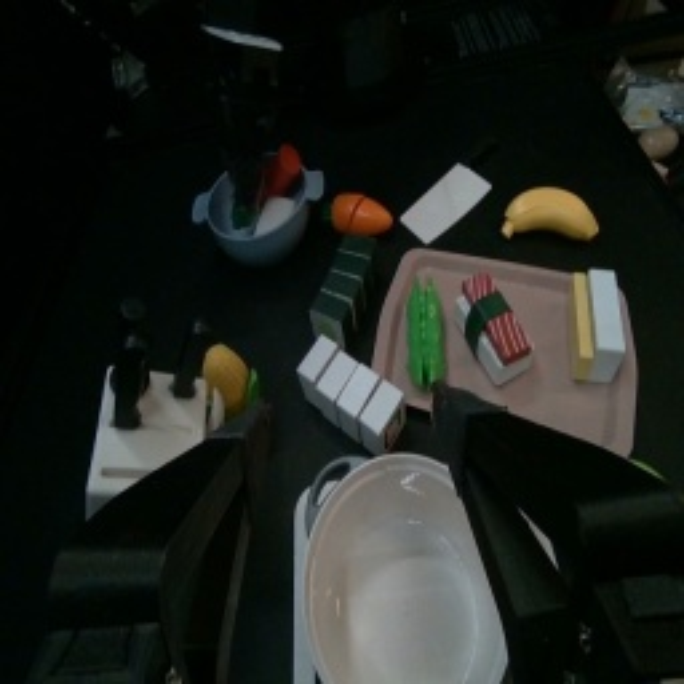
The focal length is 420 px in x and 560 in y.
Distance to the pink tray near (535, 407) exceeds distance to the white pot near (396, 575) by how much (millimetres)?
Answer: 97 mm
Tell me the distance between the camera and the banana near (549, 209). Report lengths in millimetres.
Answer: 481 mm
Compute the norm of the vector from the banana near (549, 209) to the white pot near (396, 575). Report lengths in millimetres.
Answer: 362 mm
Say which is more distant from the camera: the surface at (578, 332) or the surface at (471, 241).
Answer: the surface at (471, 241)
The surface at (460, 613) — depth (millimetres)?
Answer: 287 mm
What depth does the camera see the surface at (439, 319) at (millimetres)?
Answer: 433 mm
